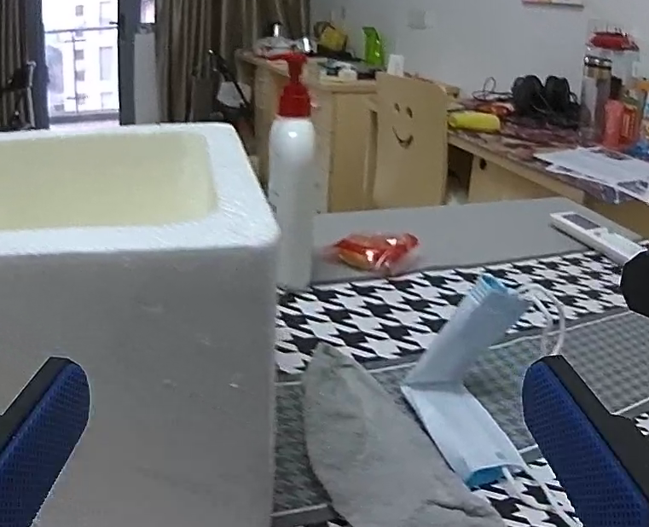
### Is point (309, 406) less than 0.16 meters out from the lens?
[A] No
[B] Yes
A

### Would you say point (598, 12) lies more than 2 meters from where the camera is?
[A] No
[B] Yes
A

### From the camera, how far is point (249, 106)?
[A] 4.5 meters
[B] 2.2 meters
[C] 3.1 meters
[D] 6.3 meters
C

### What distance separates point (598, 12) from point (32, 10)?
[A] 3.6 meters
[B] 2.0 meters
A

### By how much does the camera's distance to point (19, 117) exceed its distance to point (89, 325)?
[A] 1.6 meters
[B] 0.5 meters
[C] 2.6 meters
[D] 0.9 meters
C

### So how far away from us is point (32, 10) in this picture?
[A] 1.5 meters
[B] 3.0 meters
B

